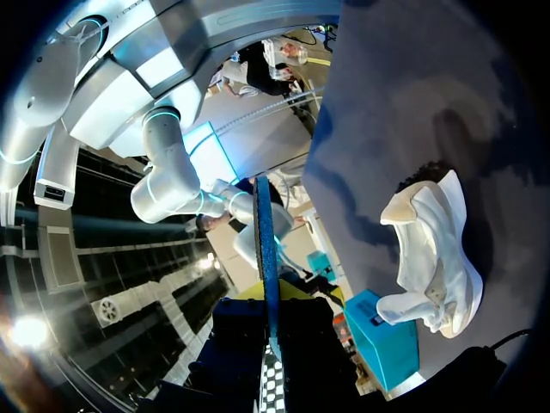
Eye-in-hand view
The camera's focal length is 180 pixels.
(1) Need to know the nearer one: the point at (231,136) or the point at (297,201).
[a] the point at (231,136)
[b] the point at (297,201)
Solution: b
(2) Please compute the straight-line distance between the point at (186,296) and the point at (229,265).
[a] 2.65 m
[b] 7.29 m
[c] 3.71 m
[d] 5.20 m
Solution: c
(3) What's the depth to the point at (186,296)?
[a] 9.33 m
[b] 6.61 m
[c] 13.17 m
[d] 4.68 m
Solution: d
